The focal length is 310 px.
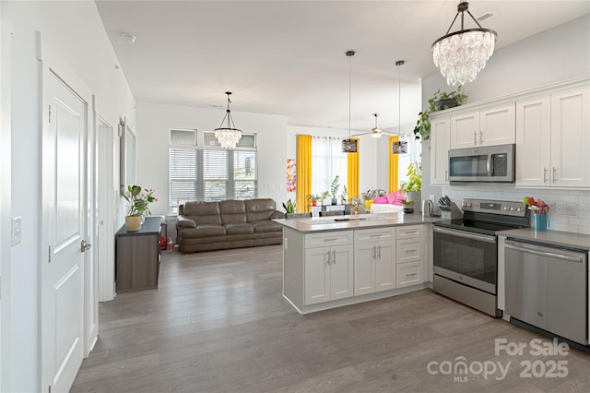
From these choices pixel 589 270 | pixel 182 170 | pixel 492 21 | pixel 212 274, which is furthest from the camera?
pixel 182 170

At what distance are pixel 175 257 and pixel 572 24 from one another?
21.0 ft

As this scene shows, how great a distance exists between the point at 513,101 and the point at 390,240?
1982 millimetres

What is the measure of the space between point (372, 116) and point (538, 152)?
5.24m

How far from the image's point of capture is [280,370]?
7.61ft

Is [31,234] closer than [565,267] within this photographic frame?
Yes

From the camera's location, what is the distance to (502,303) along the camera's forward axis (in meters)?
3.09

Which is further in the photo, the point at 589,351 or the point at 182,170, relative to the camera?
the point at 182,170

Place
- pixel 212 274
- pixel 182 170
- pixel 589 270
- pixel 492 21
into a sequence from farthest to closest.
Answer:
1. pixel 182 170
2. pixel 212 274
3. pixel 492 21
4. pixel 589 270

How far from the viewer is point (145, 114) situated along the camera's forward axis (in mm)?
6844

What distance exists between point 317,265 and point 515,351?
1.84 m

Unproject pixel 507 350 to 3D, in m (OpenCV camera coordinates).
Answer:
(1.78, 1.29, 2.59)

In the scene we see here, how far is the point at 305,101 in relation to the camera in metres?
6.52

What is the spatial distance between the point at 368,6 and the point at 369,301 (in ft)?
10.2

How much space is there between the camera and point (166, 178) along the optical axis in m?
7.08

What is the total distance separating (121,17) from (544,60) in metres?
4.49

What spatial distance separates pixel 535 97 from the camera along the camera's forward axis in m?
3.07

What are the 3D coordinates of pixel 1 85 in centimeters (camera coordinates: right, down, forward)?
(-118, -45, 124)

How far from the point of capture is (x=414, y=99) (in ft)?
20.9

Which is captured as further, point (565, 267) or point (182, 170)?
point (182, 170)

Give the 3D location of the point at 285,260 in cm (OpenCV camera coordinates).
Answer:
(-12, 78, 374)

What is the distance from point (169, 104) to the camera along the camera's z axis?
6.95m

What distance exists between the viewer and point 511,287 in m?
3.00
